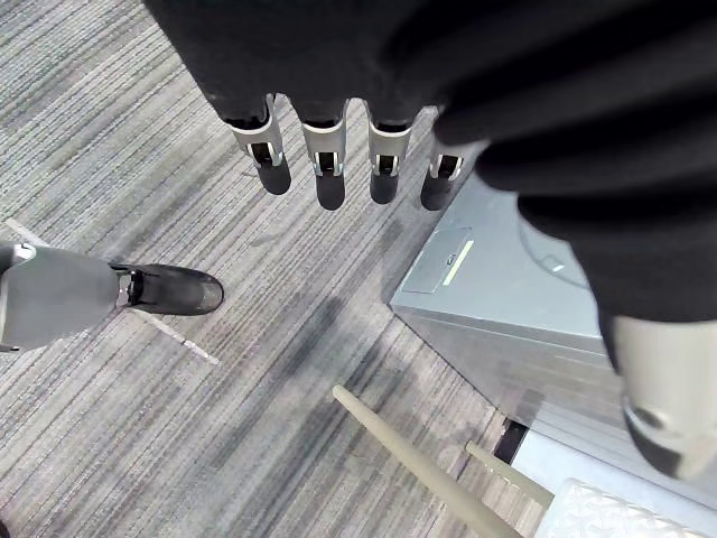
In this photo, does the spot at pixel (491, 203) lie less than 12in from the point the shot was taken from? Write 1 for yes and 0 for no.

0

In this photo, does the spot at pixel (593, 284) lie less than 5.6in from the point the shot was taken from? Write 1 for yes and 0 for no.

1

In this photo, does the spot at pixel (122, 380) lie less than 9in from the point the shot was taken from? Write 1 for yes and 0 for no.

0

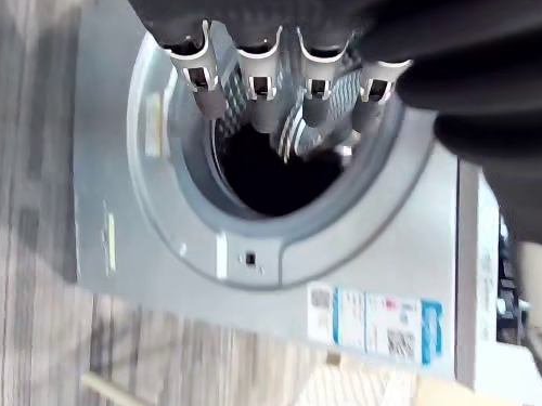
In this photo, does the spot at pixel (59, 179) lie less than 10in from the point the shot was taken from? Write 1 for yes and 0 for no.

0

In this photo, does the spot at pixel (36, 120) lie less than 50in from the point the shot was taken from? Write 1 for yes and 0 for no.

1

In this photo, does the spot at pixel (199, 24) lie less than 7in from the point the shot was taken from? Write 1 for yes and 0 for no.

1

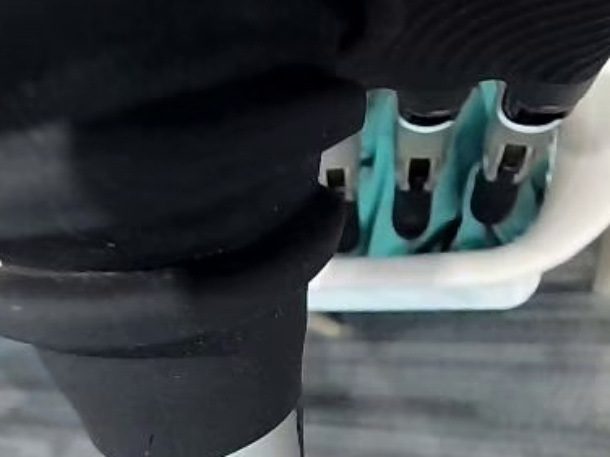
In this photo, does the spot at pixel (416, 120) lie less than 3in from the point the shot was taken from? Write 1 for yes and 0 for no.

0

In this photo, does the spot at pixel (289, 401) lie less than 1.3in from the point the shot was taken from? Write 1 for yes and 0 for no.

0

In this photo, does the spot at pixel (404, 415) lie less than 20in from the point the shot was taken from? Write 1 for yes and 0 for no.

0

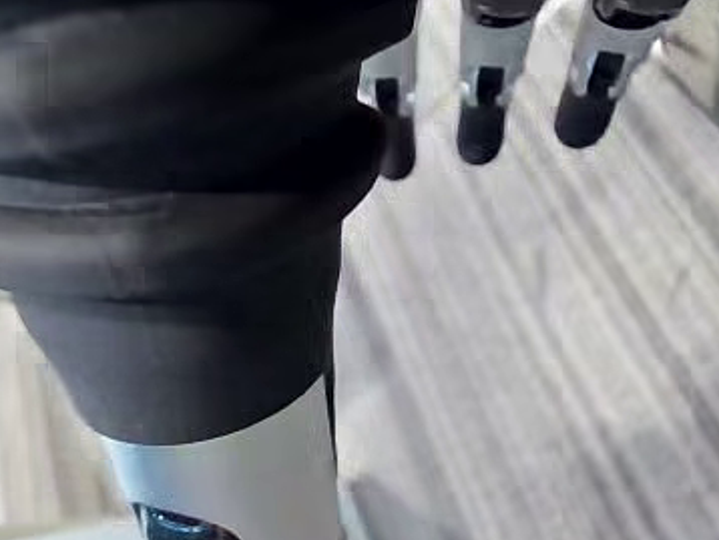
In this photo, does the spot at pixel (304, 344) lie less than 2in from the point the shot was taken from? Write 1 for yes and 0 for no.

0

In this photo, does the spot at pixel (440, 536) lie less than 10in from the point the shot was taken from? Write 1 for yes and 0 for no.

0

In this photo, does the spot at pixel (474, 526) lie less than 12in from the point the shot was taken from? Write 1 for yes and 0 for no.

0

